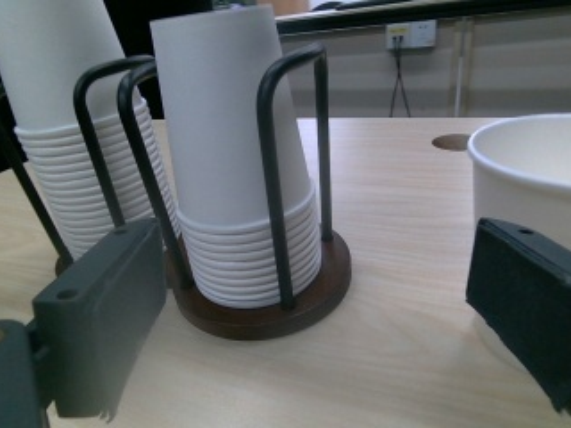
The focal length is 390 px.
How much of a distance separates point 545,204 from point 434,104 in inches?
59.84

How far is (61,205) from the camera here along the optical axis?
224mm

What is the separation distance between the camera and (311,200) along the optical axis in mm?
198

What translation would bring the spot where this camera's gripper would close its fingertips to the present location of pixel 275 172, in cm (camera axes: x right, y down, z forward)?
(-1.2, -2.3, 4.7)

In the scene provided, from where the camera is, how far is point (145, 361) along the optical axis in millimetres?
193

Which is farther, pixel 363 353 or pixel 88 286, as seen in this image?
pixel 363 353

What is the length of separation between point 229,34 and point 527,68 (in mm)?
1511

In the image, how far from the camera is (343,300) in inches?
8.38

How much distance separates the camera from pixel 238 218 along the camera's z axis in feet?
0.57

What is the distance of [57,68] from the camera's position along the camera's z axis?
0.630ft

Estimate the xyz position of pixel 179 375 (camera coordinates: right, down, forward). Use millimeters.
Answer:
(-50, 76, 183)

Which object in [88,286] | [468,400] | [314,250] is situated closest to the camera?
[88,286]

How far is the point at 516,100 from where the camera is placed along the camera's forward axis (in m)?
1.38

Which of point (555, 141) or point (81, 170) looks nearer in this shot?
point (555, 141)

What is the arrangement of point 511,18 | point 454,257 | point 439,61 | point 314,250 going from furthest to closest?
point 439,61 > point 511,18 > point 454,257 > point 314,250

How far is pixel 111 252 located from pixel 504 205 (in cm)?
11.5

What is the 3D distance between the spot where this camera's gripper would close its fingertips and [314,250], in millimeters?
98

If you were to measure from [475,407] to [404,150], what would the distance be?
0.28 m

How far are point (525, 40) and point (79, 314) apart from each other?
1594mm

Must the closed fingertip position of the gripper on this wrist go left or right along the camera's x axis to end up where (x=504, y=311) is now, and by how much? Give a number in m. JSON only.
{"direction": "right", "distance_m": 0.036}

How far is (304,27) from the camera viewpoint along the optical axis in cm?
139.0

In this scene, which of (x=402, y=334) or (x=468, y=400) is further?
(x=402, y=334)

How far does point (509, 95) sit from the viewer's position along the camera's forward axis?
4.535 ft

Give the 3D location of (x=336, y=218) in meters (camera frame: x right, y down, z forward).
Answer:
(0.038, 0.003, 0.291)

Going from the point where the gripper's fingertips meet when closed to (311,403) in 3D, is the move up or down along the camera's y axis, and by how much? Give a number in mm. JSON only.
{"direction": "down", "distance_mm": 73}

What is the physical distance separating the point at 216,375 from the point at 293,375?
36mm

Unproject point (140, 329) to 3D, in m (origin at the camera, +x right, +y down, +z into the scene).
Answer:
(-0.030, 0.024, 0.080)
